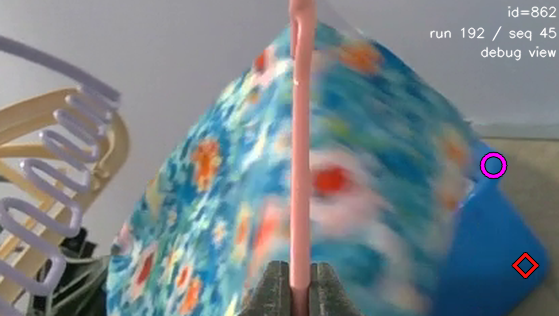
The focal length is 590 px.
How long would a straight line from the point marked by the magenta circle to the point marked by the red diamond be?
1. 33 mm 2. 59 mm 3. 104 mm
3
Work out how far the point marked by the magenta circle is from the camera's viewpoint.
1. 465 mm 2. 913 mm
1
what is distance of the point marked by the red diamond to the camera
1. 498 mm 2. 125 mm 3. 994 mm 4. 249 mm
1
